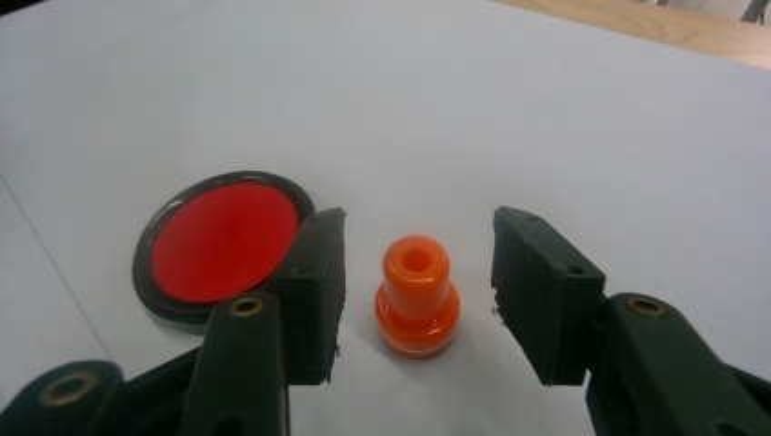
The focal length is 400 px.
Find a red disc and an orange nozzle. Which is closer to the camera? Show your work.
Red disc: pixel (222, 240), depth ≈ 14.7 cm
Orange nozzle: pixel (415, 300), depth ≈ 10.7 cm
Compare the depths: 10.7 < 14.7
Closer: orange nozzle
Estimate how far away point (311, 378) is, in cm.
7.6
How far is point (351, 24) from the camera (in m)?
0.278
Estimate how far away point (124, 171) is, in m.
0.197
